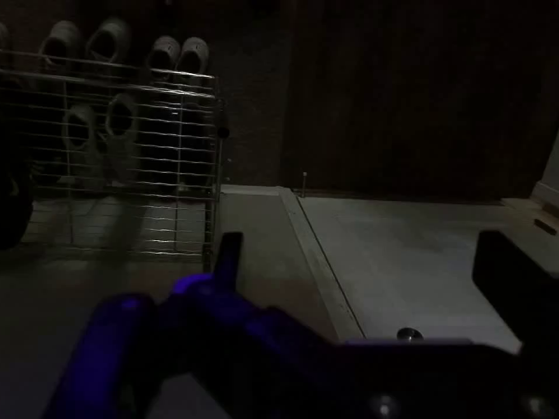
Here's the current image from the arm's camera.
Can you tell how far the point at [254, 78] is from the camera? Use meters.
Around 1.53m.
The point at [215, 258] — depth? Use meters.
The camera is 1.14m from the point at [215, 258].
Camera-to-point at [418, 92] range? Use meters.
1.63m or so.
The point at [156, 230] or the point at [304, 206]: which one is nearer the camera?
The point at [156, 230] is in front.
